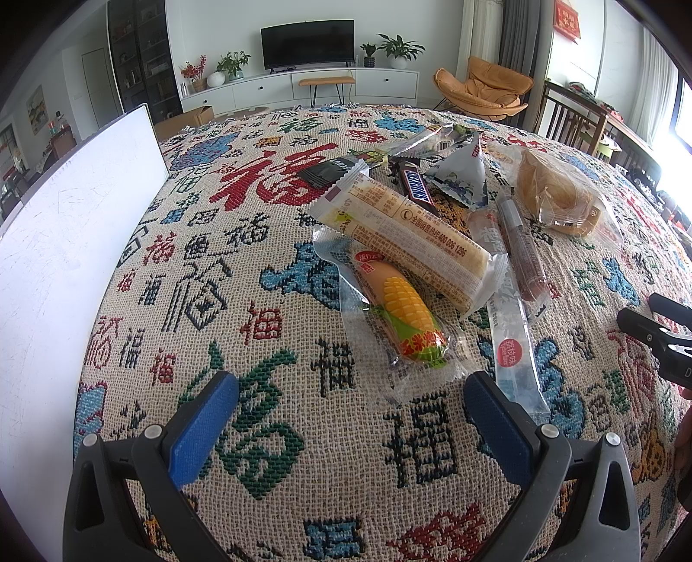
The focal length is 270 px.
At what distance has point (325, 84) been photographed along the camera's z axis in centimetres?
174.0

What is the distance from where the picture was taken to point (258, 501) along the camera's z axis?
7.8 centimetres

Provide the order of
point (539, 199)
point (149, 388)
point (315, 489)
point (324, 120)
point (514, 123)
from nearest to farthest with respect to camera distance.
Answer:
point (315, 489) < point (149, 388) < point (539, 199) < point (324, 120) < point (514, 123)

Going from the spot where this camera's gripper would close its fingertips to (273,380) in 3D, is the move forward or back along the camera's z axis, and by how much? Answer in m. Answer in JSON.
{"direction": "back", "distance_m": 0.021}

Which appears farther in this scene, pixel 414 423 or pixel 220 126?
pixel 220 126

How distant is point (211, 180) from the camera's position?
21.7 centimetres

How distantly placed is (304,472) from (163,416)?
72mm

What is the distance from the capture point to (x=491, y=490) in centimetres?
7.7

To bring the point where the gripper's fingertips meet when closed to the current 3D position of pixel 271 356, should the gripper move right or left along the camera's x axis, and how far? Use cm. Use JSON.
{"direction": "left", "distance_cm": 3.5}

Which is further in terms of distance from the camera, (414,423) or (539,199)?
(539,199)

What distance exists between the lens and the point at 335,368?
0.113 metres

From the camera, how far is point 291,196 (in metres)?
0.189

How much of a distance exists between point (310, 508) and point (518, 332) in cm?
12.4

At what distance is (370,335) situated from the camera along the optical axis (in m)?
0.122

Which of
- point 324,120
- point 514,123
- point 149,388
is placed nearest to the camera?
point 149,388

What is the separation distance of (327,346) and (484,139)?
360 mm

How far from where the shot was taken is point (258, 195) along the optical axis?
0.635ft

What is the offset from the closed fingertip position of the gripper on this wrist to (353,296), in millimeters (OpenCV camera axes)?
(2, -35, 5)

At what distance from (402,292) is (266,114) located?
0.419m

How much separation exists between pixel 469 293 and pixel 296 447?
103 millimetres

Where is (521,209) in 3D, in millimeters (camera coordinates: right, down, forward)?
(149, -77, 188)

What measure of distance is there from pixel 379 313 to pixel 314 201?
109 mm

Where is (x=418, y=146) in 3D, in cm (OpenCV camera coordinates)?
(6.4, -14.1, 21.6)

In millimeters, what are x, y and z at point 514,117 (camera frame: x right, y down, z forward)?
(1441, -1579, 1603)

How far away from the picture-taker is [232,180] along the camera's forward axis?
0.213 m

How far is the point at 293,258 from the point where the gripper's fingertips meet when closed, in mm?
68

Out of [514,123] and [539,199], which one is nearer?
[539,199]
